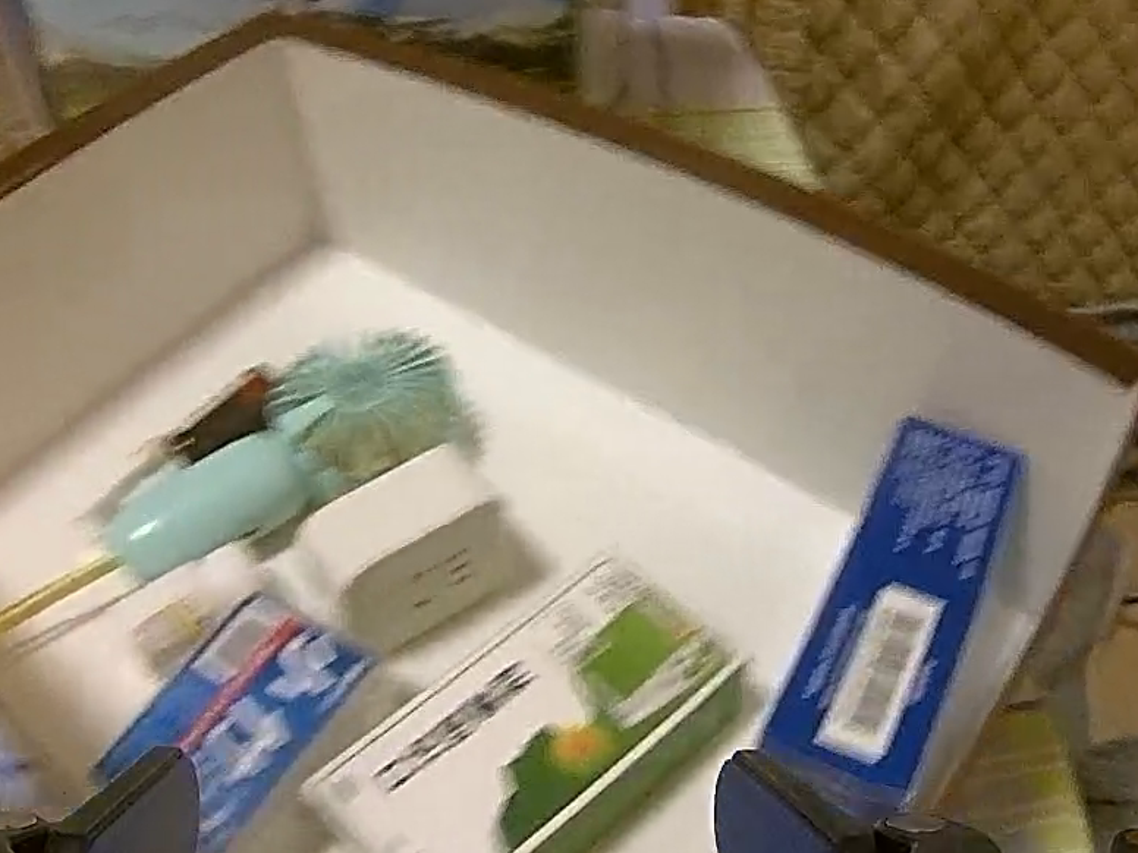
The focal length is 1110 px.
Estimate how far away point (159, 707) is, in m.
0.301
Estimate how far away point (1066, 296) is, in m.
0.653
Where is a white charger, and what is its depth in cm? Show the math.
Position in the image: (406, 547)
Edges: (325, 597), (497, 500)
Size in pixels = √((497 - 325)² + (597 - 500)²) = 197 px
Real size ≈ 5.7 cm
Distance = focal length · real size / size in pixels = 1110 · 5.7 / 197 = 32.1 cm
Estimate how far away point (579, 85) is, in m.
0.440
